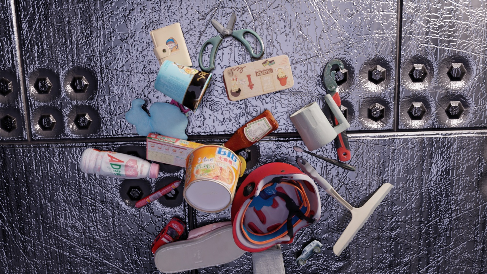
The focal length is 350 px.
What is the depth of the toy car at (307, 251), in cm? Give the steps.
Edges: (296, 263), (320, 242)
True size parallel to the image plane: about 8.7 cm
Apparent size = sqrt((320 - 296)^2 + (263 - 242)^2) = 32 px
Depth = focal length * true size / apparent size = 350 * 8.7 / 32 = 95.2 cm
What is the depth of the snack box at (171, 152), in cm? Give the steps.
Edges: (149, 133), (203, 145)
True size parallel to the image plane: about 14.7 cm
Apparent size = sqrt((203 - 149)^2 + (145 - 133)^2) = 55 px
Depth = focal length * true size / apparent size = 350 * 14.7 / 55 = 93.5 cm
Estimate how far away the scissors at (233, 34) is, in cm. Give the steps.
Edges: (198, 59), (263, 41)
True size parallel to the image plane: about 17.3 cm
Apparent size = sqrt((263 - 198)^2 + (59 - 41)^2) = 67 px
Depth = focal length * true size / apparent size = 350 * 17.3 / 67 = 90.4 cm
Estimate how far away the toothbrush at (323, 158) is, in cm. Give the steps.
Edges: (293, 147), (355, 170)
True size parallel to the image plane: about 18.0 cm
Apparent size = sqrt((355 - 293)^2 + (170 - 147)^2) = 66 px
Depth = focal length * true size / apparent size = 350 * 18.0 / 66 = 95.5 cm
